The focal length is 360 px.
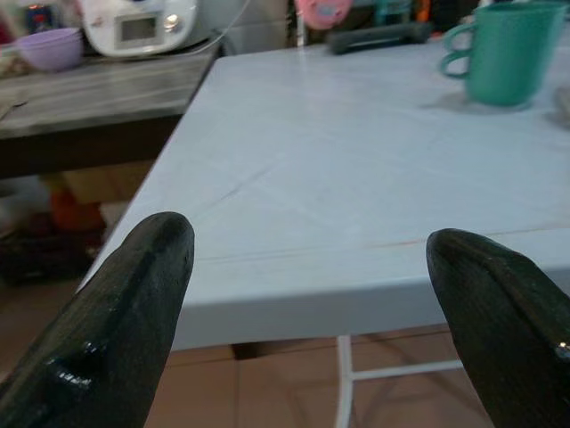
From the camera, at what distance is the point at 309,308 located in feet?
0.628

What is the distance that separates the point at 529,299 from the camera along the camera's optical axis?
0.064 meters

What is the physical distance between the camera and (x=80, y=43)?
0.875m

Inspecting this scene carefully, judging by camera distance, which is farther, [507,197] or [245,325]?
[507,197]

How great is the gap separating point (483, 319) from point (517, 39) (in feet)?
1.182

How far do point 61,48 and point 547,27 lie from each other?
0.954m

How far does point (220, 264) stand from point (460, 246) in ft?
0.505

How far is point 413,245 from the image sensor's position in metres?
0.213

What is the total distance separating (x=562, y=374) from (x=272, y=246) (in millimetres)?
176

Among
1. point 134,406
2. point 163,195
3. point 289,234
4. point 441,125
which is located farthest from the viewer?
point 441,125

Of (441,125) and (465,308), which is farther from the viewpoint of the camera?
(441,125)

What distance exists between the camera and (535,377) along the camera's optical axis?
60 millimetres

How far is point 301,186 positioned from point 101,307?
227 mm

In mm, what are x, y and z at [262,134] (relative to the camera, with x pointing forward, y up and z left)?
(382, 83, 28)

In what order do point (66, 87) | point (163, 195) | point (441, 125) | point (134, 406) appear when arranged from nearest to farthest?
point (134, 406) < point (163, 195) < point (441, 125) < point (66, 87)

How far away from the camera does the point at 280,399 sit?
0.853 metres

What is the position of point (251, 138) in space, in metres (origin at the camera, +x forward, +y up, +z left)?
(0.375, 0.077, 0.038)

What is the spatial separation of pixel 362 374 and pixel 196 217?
74.2cm

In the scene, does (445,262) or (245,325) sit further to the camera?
(245,325)

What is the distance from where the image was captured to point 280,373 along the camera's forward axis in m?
0.901

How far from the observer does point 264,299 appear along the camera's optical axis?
0.619 feet

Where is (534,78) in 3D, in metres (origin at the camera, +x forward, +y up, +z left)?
(0.351, 0.133, -0.245)

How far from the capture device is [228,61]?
2.470 feet
